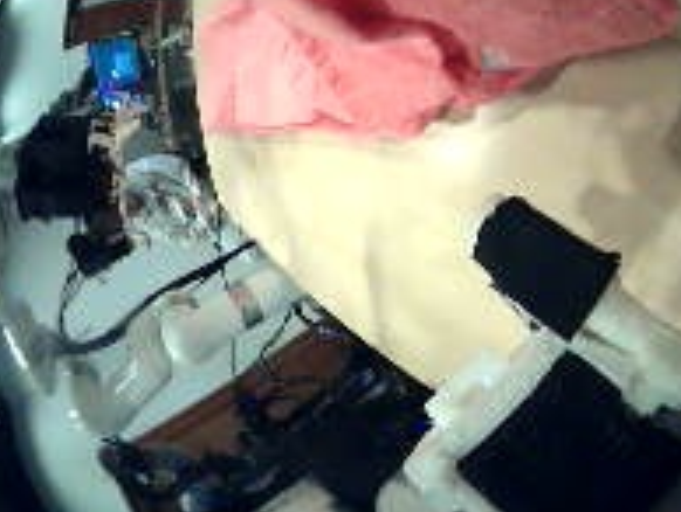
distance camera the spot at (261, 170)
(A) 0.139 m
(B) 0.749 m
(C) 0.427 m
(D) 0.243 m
(C) 0.427 m

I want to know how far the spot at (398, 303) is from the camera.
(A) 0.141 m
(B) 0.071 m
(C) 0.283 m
(C) 0.283 m

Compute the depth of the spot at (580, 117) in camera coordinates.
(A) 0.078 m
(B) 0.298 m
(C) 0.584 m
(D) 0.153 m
(A) 0.078 m

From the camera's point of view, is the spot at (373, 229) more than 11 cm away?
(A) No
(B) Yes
(B) Yes

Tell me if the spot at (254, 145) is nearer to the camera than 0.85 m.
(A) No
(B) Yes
(B) Yes

